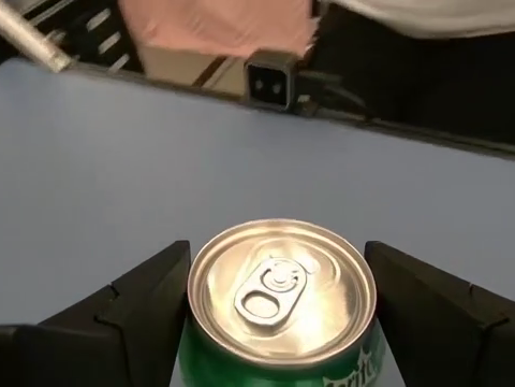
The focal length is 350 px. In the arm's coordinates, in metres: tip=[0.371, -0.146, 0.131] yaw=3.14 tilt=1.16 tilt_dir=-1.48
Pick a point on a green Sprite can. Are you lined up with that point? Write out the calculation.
Green Sprite can: at (282, 329)
Spot straight below the gripper: (278, 257)
Offset right in the picture: about 0.000 m
Offset up in the picture: about -0.026 m
Picture right, in the arm's axes = (cos(yaw), sin(yaw)) = (cos(3.14), sin(3.14)) = (-1.000, 0.002)
Picture up, in the arm's axes = (-sin(yaw), cos(yaw)) = (-0.002, -1.000)
Move = offset right * picture right + offset up * picture up = 0.000 * (-1.000, 0.002) + (-0.026) * (-0.002, -1.000) = (0.000, 0.026) m
Target = tip + move = (0.371, -0.146) + (0.000, 0.026) = (0.371, -0.120) m
Length of the move = sqrt(0.000^2 + 0.026^2) = 0.026 m
Lined up (within 0.02 m)? 0.026 >= 0.02, so no
